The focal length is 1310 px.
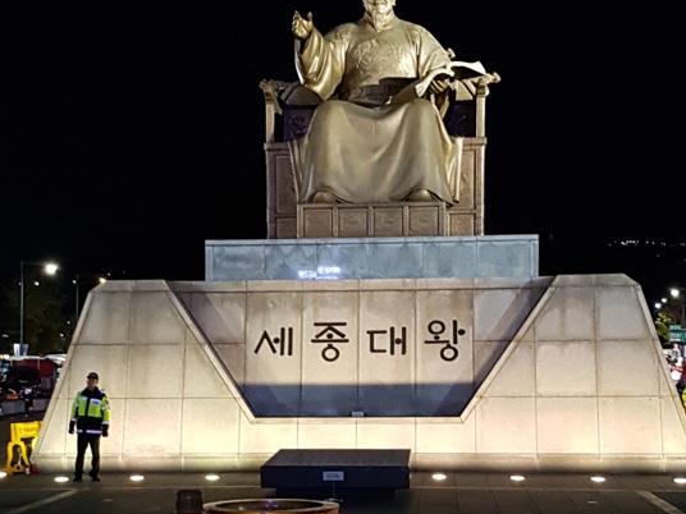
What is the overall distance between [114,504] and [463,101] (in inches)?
367

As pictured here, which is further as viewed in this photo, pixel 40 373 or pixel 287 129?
pixel 40 373

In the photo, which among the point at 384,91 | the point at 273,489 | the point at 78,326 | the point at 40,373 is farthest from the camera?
the point at 40,373

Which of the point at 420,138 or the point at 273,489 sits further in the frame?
the point at 420,138

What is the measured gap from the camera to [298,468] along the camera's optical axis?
12.4m

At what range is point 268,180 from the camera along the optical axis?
18.7m

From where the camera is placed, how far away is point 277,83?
763 inches

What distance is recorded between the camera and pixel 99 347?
15.8 metres

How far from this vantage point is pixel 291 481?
12377 millimetres

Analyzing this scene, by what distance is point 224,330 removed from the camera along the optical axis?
1612cm

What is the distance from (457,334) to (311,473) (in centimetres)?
398

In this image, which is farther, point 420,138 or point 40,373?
point 40,373

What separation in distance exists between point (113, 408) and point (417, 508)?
4.88 m

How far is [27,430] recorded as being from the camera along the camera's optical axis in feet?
51.7

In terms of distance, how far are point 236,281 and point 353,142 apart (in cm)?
285

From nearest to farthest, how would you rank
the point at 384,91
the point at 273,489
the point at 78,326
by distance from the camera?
1. the point at 273,489
2. the point at 78,326
3. the point at 384,91

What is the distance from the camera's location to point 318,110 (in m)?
18.1

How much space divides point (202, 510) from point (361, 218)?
445 inches

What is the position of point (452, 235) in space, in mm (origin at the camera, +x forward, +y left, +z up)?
(17241, -1443, 279)

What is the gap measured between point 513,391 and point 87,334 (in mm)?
5166

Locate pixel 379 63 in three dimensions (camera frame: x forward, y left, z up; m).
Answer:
(19.34, -0.54, 2.87)

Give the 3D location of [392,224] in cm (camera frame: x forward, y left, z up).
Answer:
(1733, -65, 43)

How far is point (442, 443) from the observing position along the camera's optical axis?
1505 centimetres
